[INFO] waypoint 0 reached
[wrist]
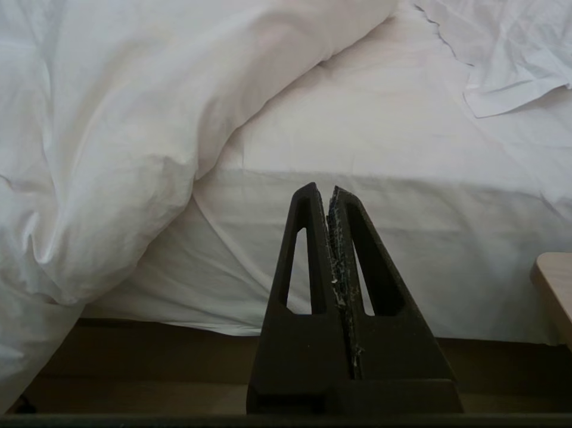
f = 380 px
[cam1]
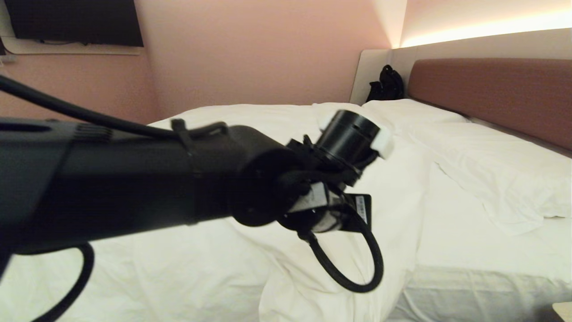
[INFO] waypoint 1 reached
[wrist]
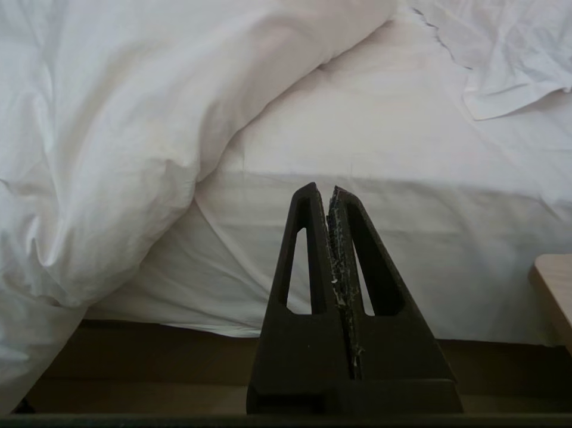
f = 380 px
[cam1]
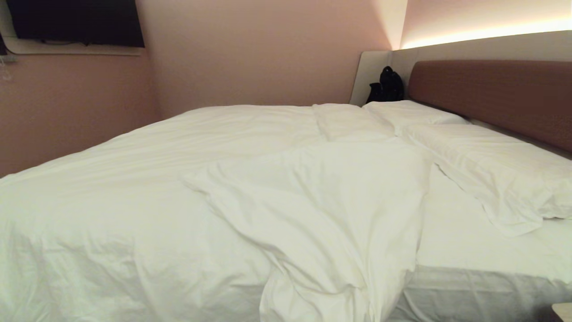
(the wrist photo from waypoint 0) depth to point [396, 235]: 396 millimeters
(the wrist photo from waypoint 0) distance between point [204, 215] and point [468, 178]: 268 millimeters
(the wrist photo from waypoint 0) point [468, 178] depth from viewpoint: 363 millimeters
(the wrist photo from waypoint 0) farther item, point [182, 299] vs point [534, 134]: Point [182, 299]
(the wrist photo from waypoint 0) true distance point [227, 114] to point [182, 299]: 240 millimeters
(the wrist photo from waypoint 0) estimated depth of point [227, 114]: 376 millimeters
